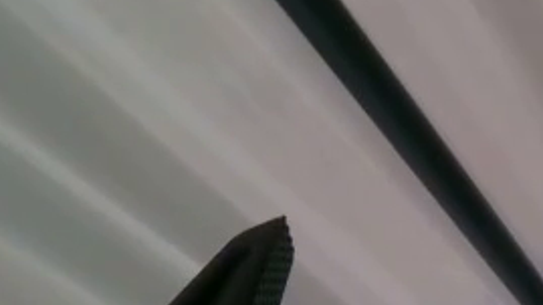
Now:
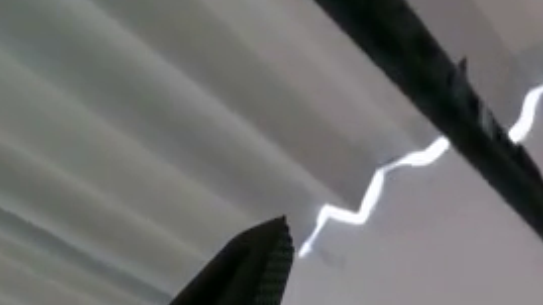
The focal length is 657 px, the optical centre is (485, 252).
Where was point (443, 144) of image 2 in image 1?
out of view
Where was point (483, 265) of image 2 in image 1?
out of view
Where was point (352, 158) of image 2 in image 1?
out of view
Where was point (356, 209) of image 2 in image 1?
out of view
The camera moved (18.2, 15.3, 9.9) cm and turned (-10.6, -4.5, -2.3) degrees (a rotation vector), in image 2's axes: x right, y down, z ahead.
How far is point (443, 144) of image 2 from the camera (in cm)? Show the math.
Match in image 1: out of view, so can't triangulate
Depth by eye: about 136.2 cm
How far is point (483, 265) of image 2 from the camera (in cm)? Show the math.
Match in image 1: out of view, so can't triangulate
Depth by eye: about 114.7 cm
